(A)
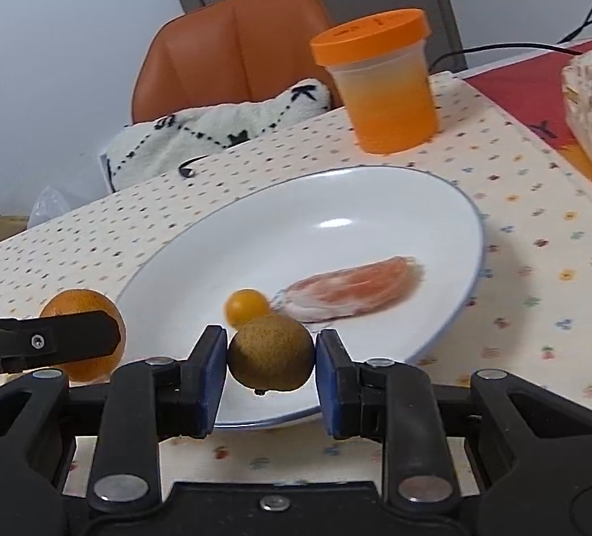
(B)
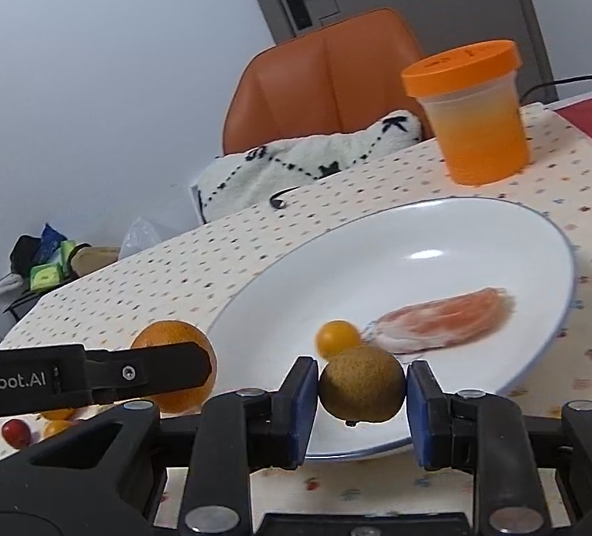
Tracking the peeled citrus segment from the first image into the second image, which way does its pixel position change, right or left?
right
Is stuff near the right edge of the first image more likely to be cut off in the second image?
yes
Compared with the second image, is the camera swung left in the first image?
no
